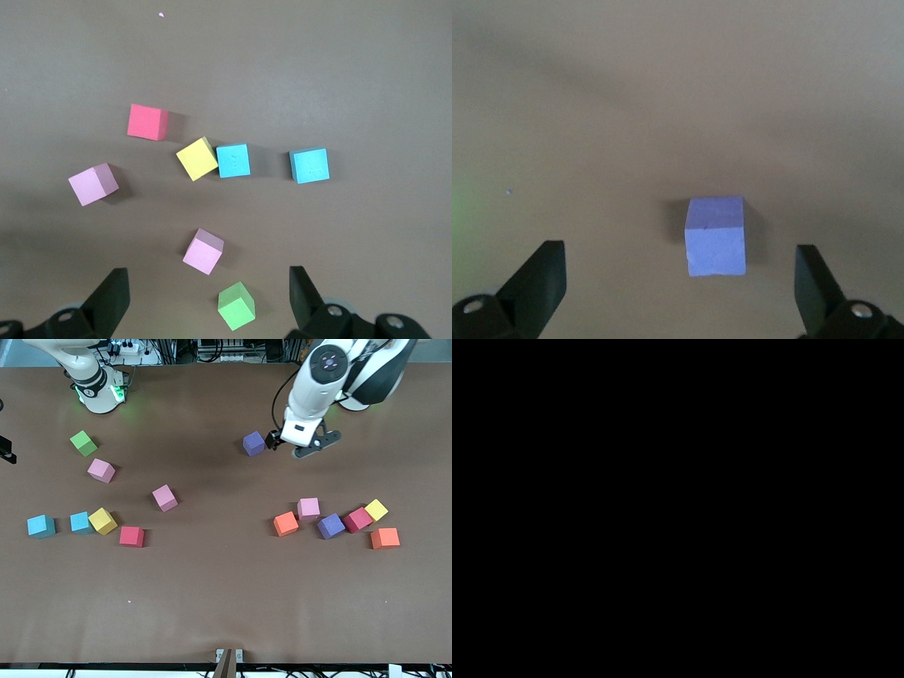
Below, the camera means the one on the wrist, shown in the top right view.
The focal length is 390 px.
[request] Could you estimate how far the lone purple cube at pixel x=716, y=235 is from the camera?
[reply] Roughly 38.9 centimetres
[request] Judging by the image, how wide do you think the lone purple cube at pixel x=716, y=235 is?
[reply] Roughly 5.9 centimetres
